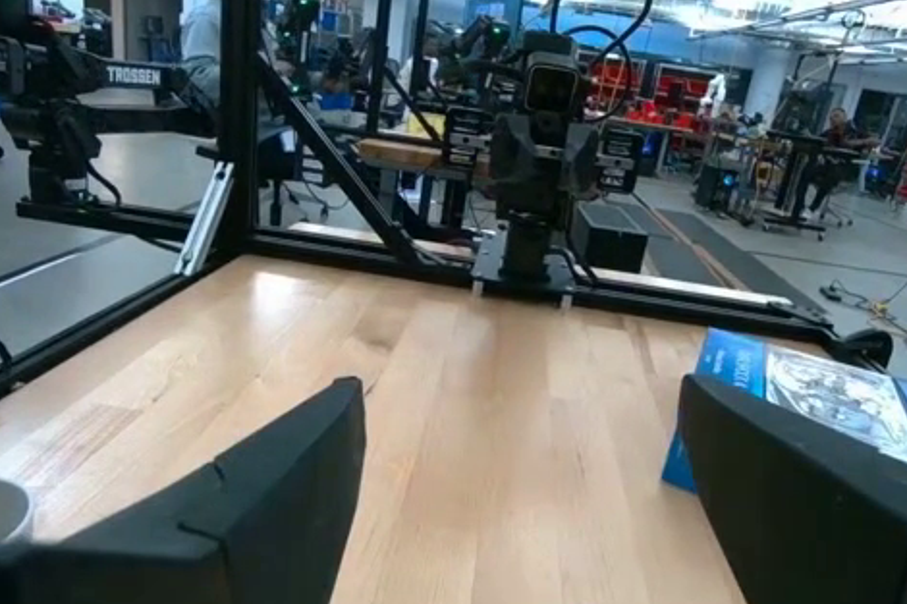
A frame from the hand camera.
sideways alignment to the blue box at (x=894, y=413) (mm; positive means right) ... +288
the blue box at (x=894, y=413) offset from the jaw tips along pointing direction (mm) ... 289
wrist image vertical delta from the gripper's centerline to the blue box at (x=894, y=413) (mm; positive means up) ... -173
